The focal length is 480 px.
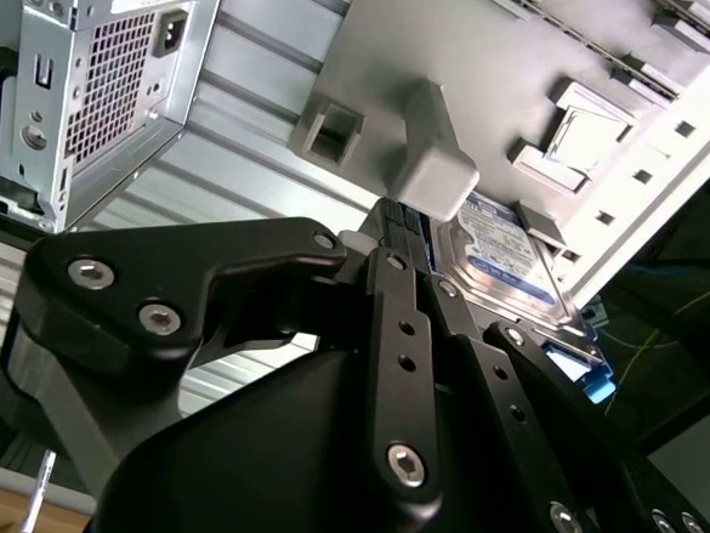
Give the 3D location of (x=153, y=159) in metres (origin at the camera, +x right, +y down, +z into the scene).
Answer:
(-0.126, -0.067, 0.300)

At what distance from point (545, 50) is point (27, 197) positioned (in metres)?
0.299

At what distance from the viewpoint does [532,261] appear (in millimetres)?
298

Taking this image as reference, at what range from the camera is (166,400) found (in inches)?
2.92

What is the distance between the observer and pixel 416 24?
30.1 centimetres

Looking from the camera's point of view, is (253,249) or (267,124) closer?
(253,249)

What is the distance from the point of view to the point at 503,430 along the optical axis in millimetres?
79

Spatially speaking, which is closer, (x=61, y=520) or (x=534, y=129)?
(x=534, y=129)

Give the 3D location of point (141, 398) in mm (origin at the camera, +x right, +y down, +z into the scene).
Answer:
(-32, 20, 72)

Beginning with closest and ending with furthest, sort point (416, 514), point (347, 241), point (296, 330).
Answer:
point (416, 514)
point (296, 330)
point (347, 241)

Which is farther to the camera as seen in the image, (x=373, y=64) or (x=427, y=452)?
(x=373, y=64)

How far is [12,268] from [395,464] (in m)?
0.485

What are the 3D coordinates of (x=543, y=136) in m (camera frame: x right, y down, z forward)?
(0.132, -0.091, 0.333)

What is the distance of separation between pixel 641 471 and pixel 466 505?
0.042m

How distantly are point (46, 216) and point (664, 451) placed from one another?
211.1 centimetres

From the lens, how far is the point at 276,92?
33.4 centimetres

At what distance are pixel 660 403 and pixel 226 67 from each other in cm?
182.0

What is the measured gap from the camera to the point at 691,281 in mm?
1332

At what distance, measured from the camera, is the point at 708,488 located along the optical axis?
1557 millimetres

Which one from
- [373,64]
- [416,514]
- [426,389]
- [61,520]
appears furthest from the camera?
[61,520]

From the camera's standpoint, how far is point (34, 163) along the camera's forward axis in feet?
0.604

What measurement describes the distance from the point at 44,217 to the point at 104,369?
169mm

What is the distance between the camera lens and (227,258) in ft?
0.303
